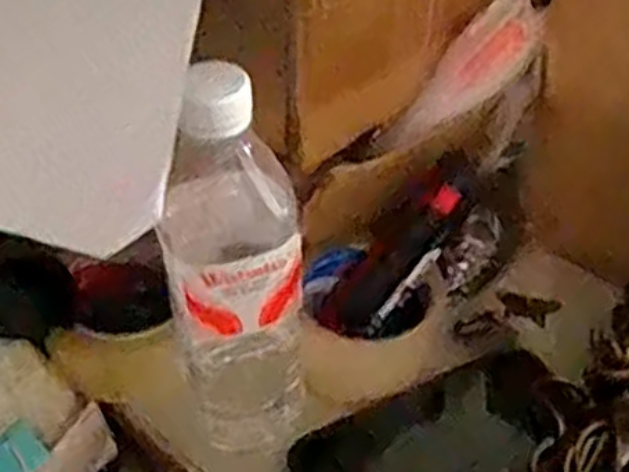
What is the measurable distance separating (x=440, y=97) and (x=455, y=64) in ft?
0.068

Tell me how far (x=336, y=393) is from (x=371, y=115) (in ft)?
0.501

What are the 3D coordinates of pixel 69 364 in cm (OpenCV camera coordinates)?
(-14.0, 7.4, 50.9)

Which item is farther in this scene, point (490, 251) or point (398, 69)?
point (490, 251)

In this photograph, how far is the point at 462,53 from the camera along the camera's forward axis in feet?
1.590

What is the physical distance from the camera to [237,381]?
1.602 feet

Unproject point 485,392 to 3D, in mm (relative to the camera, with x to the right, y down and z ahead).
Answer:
(122, 111, 628)

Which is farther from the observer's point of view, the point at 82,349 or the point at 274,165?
the point at 82,349

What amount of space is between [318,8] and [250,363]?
0.197 meters

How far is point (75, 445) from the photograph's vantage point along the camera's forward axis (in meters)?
0.508

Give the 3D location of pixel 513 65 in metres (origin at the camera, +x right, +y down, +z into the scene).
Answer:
(0.112, -0.096, 0.499)

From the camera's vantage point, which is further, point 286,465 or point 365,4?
point 286,465

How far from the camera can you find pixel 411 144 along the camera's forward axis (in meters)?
0.509

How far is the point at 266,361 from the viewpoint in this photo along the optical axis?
48.8 centimetres

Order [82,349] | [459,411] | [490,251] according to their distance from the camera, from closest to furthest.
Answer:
[82,349]
[490,251]
[459,411]

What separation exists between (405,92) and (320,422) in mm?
188

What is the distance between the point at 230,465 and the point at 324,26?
23.8 centimetres

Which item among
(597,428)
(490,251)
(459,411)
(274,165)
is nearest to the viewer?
(274,165)

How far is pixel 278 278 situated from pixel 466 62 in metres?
0.175

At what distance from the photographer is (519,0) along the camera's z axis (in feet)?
1.549

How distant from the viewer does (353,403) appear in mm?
490

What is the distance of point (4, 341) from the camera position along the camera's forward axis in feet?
1.678

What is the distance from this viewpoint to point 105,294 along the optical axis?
0.531 metres
